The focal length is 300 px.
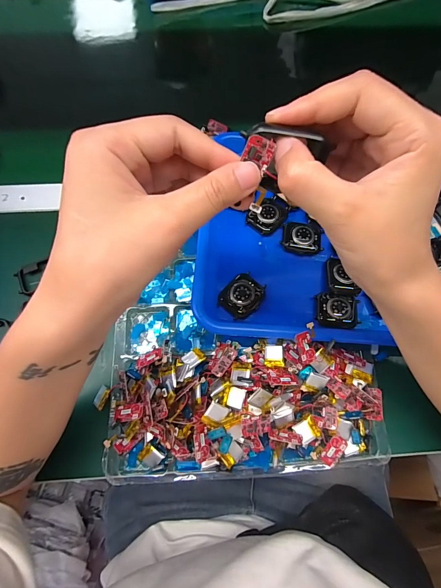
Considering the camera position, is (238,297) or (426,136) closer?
(426,136)

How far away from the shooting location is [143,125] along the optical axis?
13.9cm

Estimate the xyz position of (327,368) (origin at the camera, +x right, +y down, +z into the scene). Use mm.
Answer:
(104, 72, 285)

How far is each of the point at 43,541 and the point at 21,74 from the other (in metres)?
1.690

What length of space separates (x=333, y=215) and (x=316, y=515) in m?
0.378

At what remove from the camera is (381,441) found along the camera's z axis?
10.85 inches

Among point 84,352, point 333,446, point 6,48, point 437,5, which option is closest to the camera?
point 84,352

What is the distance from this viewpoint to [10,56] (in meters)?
1.290

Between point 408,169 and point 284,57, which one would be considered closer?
point 408,169

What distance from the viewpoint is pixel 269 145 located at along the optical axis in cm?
14.8

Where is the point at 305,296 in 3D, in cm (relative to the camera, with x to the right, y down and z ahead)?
(9.0, 0.3, 31.4)

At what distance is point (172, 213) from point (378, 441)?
28.0 centimetres

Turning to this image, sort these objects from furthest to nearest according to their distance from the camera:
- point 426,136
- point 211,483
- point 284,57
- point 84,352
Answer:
point 284,57, point 211,483, point 84,352, point 426,136

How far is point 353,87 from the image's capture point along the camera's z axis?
13.0 cm

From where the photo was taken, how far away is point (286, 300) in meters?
0.313

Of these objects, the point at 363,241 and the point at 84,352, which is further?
the point at 84,352

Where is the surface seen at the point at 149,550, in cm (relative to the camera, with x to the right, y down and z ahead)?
(-8.6, 31.8, 38.3)

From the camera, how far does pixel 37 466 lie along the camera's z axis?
0.241 m

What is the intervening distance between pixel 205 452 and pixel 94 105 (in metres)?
1.825

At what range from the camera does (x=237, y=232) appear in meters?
0.335

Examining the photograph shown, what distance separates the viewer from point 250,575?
240 millimetres

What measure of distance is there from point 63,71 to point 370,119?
5.815 ft

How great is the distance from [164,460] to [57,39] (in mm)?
1739
